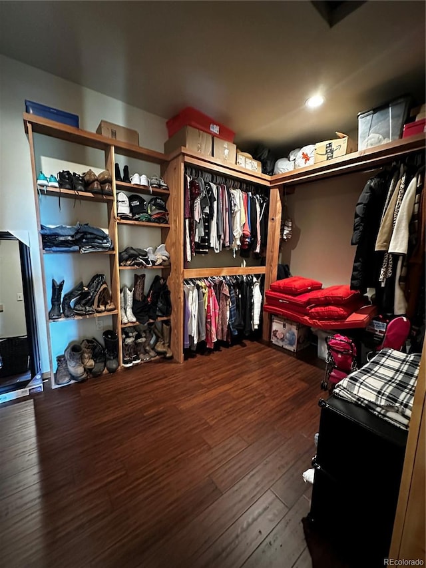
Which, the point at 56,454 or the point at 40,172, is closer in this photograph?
the point at 56,454

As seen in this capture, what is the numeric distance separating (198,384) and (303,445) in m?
1.00

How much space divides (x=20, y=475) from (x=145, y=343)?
1398 mm

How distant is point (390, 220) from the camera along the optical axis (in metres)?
1.95

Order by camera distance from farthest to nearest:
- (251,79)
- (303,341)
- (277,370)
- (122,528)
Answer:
(303,341)
(277,370)
(251,79)
(122,528)

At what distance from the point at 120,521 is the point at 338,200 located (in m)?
3.46

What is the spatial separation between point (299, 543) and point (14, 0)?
325cm

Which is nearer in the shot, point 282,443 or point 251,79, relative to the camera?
point 282,443

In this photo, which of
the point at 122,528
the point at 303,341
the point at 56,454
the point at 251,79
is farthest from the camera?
the point at 303,341

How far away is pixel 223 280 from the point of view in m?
2.87

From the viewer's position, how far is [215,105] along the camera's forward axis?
2.27 m

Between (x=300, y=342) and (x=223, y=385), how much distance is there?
125cm

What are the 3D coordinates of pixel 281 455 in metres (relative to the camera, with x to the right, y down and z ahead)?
(0.44, 1.09, 1.46)

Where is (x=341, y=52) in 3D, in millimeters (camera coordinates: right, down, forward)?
(893, -1606, 1586)

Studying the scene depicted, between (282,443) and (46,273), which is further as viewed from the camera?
(46,273)

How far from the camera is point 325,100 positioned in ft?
6.91

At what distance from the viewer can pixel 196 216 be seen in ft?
7.97

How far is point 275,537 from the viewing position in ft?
3.43

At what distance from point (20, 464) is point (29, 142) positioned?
2235mm

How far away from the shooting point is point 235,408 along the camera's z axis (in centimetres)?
187

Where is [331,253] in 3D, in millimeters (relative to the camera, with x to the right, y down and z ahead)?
(1551, -402, 3002)

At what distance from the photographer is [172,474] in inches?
52.1

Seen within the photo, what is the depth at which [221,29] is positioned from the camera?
1477 mm
